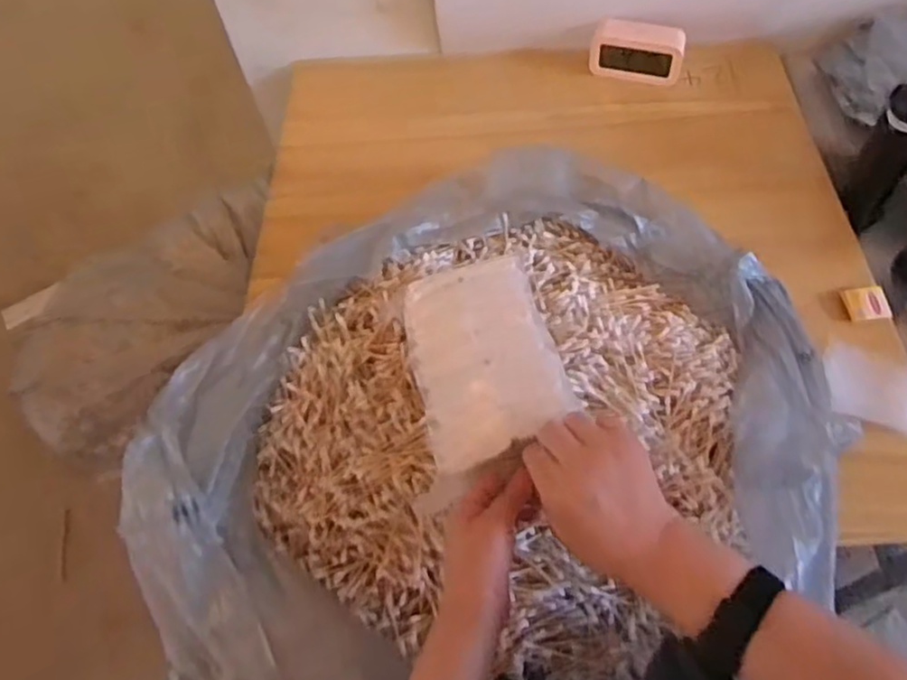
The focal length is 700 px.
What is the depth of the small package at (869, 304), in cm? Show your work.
Edge pixels: (843, 308), (888, 300)
Actual size ≈ 5.4 cm
Size in the image = √((888 - 843)² + (308 - 300)²) = 46 px
Depth = focal length × actual size / size in the image = 700 × 5.4 / 46 = 82.2 cm
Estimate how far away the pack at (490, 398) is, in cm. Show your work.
Edge pixels: (446, 268), (445, 511)
Actual size ≈ 21.4 cm
Size in the image = √((446 - 445)² + (511 - 268)²) = 243 px
Depth = focal length × actual size / size in the image = 700 × 21.4 / 243 = 61.6 cm
